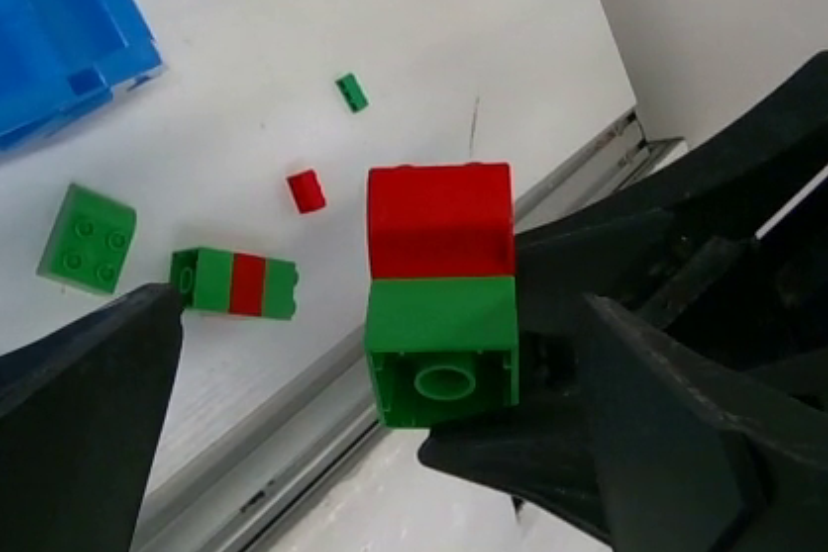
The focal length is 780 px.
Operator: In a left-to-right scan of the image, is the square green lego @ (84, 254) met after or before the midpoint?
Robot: before
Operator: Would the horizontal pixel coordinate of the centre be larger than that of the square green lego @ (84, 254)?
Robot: yes
